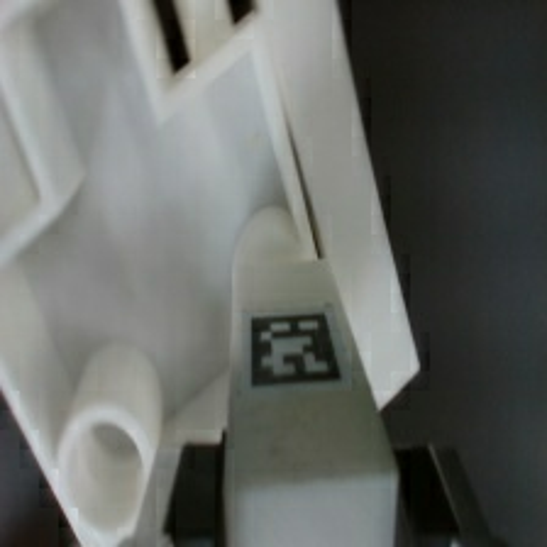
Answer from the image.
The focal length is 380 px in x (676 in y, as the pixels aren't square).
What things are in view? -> White frame, hollow tube, tagged white leg, dark gripper parts
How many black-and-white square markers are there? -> One
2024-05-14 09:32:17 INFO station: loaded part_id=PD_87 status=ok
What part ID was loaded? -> PD_87
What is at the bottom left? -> A white hollow tube
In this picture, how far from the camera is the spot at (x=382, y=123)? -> 6.1 inches
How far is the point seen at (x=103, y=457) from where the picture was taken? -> 6.1 inches
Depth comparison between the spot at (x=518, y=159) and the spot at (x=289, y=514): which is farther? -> The spot at (x=518, y=159)
